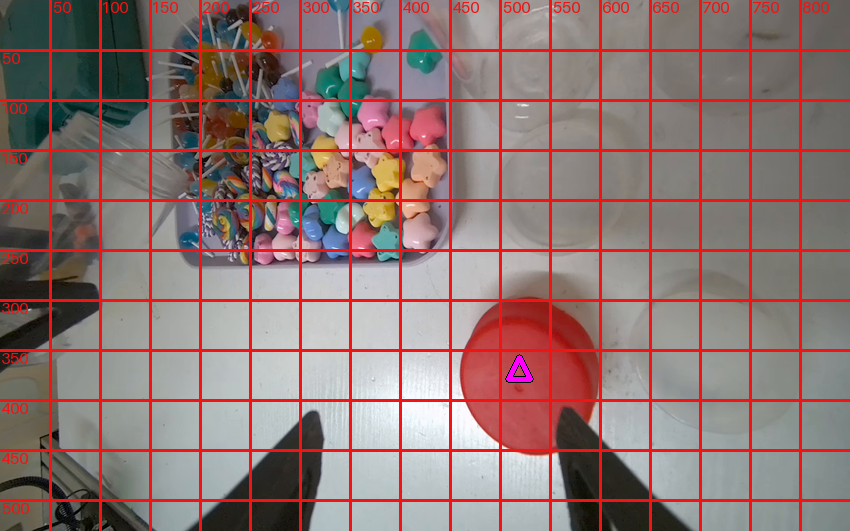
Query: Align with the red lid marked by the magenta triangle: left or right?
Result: right
